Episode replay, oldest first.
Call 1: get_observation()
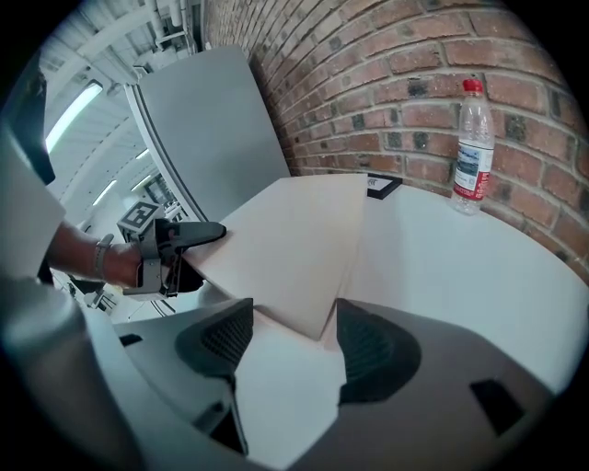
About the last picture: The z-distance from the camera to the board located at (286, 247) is 0.129m.
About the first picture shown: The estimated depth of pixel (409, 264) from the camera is 0.160m.
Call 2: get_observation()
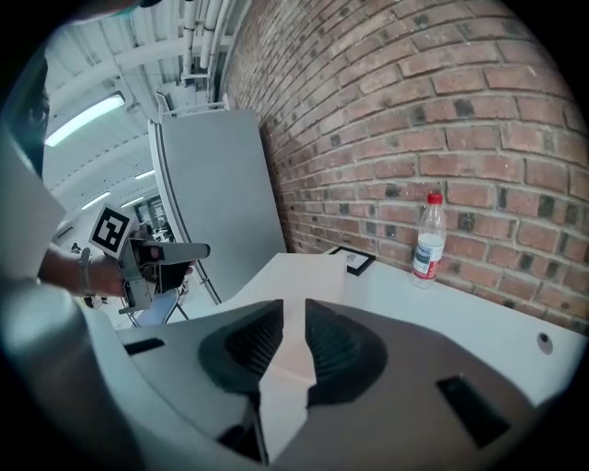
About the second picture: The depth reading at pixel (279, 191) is 0.852m.
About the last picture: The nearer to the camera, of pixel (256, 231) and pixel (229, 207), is pixel (229, 207).
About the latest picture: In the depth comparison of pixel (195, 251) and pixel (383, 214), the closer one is pixel (195, 251).
